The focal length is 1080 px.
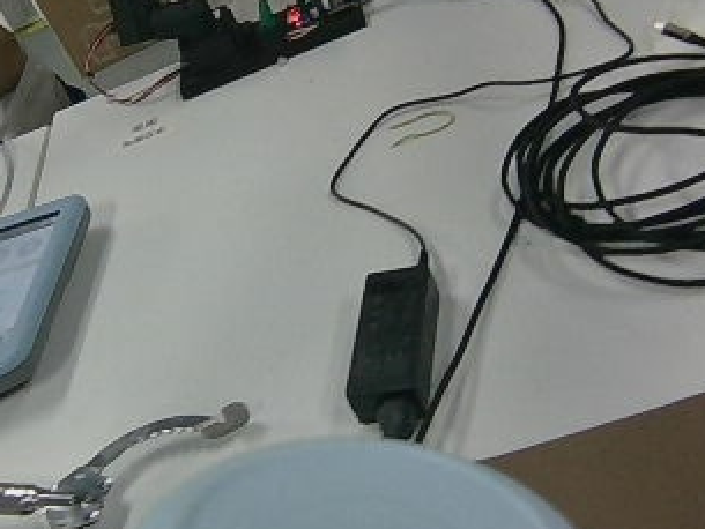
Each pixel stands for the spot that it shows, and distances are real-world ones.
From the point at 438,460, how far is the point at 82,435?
2.157 ft

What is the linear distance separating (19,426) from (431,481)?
0.705m

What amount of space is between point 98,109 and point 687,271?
2.216ft

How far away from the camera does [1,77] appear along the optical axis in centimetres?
144.6

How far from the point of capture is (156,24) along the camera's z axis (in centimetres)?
104.5

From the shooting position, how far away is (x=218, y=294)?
818 millimetres

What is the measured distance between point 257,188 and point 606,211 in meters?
0.309

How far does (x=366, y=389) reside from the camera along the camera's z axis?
0.651 metres

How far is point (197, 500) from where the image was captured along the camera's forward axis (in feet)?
0.424

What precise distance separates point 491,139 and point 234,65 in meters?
0.328

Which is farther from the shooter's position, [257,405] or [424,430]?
[257,405]

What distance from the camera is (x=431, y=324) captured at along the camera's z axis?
0.695m

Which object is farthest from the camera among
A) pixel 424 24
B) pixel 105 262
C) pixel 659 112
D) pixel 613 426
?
pixel 424 24

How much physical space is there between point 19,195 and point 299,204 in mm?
341

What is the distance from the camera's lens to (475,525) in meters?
0.125

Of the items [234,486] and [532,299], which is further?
[532,299]

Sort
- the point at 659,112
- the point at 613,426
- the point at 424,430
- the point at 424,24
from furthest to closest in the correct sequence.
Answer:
the point at 424,24
the point at 659,112
the point at 424,430
the point at 613,426

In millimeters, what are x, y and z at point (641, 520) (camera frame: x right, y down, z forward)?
(123, 109, 475)

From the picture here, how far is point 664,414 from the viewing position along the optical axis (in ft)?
1.670

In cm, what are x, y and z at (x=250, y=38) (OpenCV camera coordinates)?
(-10.2, -22.7, 106.6)

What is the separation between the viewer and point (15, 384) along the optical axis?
0.811m

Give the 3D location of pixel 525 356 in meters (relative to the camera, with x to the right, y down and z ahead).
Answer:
(0.105, 0.056, 0.668)

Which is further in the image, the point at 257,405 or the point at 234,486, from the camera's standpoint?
the point at 257,405
